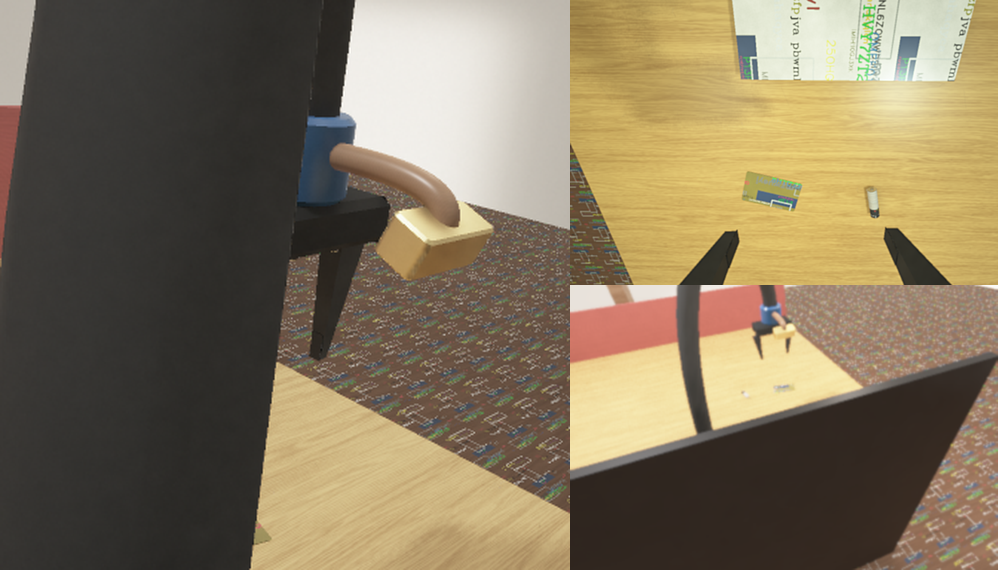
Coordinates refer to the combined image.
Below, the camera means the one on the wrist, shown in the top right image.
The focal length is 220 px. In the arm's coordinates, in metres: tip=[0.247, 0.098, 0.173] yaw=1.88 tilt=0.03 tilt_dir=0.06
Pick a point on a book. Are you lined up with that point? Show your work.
Book: pixel (851, 27)
Where the gripper would land: (810, 129)
Offset right in the image ≈ 0.047 m
Offset up in the image ≈ 0.117 m
Image right, in the arm's axes = (cos(yaw), sin(yaw)) = (cos(1.88), sin(1.88)) = (-0.304, 0.953)
Image up, in the arm's axes = (-sin(yaw), cos(yaw)) = (-0.953, -0.304)
Move = offset right × image right + offset up × image up = 0.047 × (-0.304, 0.953) + 0.117 × (-0.953, -0.304) = (-0.126, 0.009) m
Target = tip + move = (0.247, 0.098) + (-0.126, 0.009) = (0.121, 0.107) m
Length of the move = √((-0.126)² + 0.009²) = 0.126 m
Lined up (within 0.02 m)? 0.126 ≥ 0.02, so no
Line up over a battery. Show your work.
Battery: pixel (873, 202)
Where the gripper would land: (810, 129)
Offset right in the image ≈ 0.093 m
Offset up in the image ≈ -0.114 m
Image right, in the arm's axes = (cos(yaw), sin(yaw)) = (cos(1.88), sin(1.88)) = (-0.304, 0.953)
Image up, in the arm's axes = (-sin(yaw), cos(yaw)) = (-0.953, -0.304)
Move = offset right × image right + offset up × image up = 0.093 × (-0.304, 0.953) + (-0.114) × (-0.953, -0.304) = (0.080, 0.123) m
Target = tip + move = (0.247, 0.098) + (0.080, 0.123) = (0.327, 0.221) m
Length of the move = √(0.080² + 0.123²) = 0.147 m
Lined up before the move (within 0.02 m)? 0.147 ≥ 0.02, so no
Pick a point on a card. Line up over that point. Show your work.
Card: pixel (771, 191)
Where the gripper would land: (810, 129)
Offset right in the image ≈ -0.062 m
Offset up in the image ≈ -0.099 m
Image right, in the arm's axes = (cos(yaw), sin(yaw)) = (cos(1.88), sin(1.88)) = (-0.304, 0.953)
Image up, in the arm's axes = (-sin(yaw), cos(yaw)) = (-0.953, -0.304)
Move = offset right × image right + offset up × image up = -0.062 × (-0.304, 0.953) + (-0.099) × (-0.953, -0.304) = (0.113, -0.029) m
Target = tip + move = (0.247, 0.098) + (0.113, -0.029) = (0.360, 0.069) m
Length of the move = √(0.113² + (-0.029)²) = 0.117 m
Lined up before the move (within 0.02 m)? 0.117 ≥ 0.02, so no
